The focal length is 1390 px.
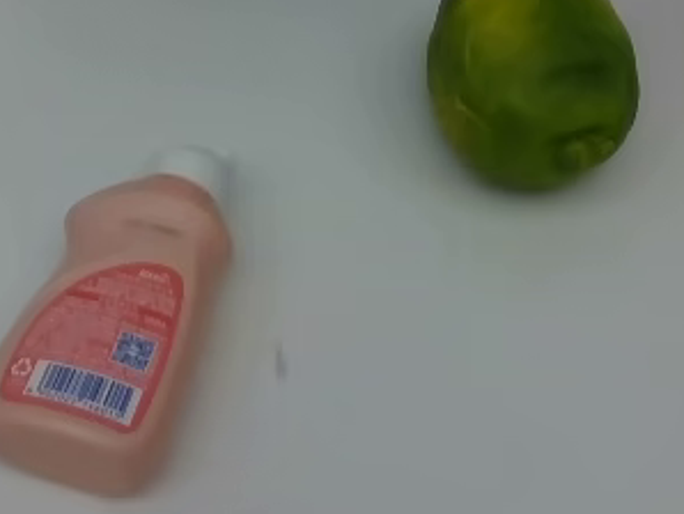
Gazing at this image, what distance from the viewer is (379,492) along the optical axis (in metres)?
0.400

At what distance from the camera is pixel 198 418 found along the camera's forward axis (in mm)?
408

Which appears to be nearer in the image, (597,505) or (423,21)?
(597,505)

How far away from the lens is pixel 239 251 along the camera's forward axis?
44.3cm

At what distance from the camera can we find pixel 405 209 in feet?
1.503

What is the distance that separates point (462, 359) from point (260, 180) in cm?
9.1

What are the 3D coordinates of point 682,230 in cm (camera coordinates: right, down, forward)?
(10.9, -0.9, 46.2)

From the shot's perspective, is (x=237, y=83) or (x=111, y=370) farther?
(x=237, y=83)

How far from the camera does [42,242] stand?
1.442 ft

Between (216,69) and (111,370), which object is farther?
(216,69)

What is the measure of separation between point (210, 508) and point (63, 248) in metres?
0.101

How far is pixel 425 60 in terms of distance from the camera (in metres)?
0.497

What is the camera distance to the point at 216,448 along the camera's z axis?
1.323ft

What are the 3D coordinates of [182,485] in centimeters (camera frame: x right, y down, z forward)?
(-4.5, 6.5, 39.6)

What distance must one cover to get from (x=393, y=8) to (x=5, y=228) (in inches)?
6.55

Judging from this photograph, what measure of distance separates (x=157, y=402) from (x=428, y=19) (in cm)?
19.9

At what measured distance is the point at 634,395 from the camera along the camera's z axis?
0.425 meters

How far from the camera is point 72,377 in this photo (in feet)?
1.250

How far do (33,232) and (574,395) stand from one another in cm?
17.6

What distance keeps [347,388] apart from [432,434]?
28 mm

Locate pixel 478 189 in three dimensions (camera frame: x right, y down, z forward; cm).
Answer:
(4.5, -2.2, 46.5)
